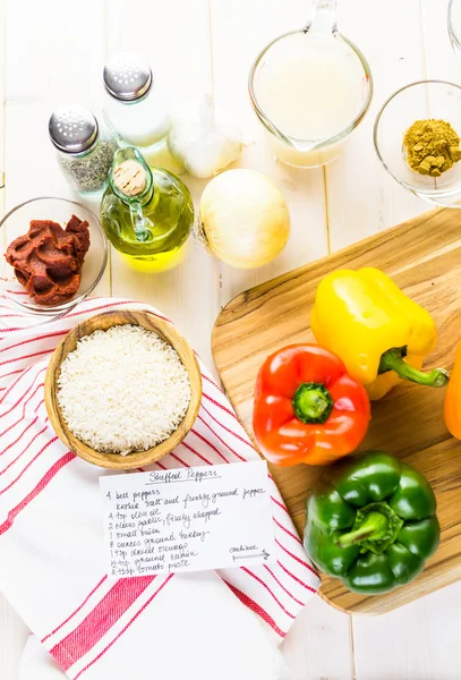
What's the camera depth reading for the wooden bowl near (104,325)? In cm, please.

about 89.7 centimetres

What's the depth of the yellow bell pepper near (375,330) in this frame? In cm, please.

about 87.0 centimetres

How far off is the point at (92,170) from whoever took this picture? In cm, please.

about 92.4 centimetres

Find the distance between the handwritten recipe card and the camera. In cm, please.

about 91.2 centimetres

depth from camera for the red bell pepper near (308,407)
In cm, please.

about 85.1 centimetres

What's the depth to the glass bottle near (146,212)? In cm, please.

about 89.3 centimetres

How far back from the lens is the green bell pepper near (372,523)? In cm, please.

about 83.6 centimetres

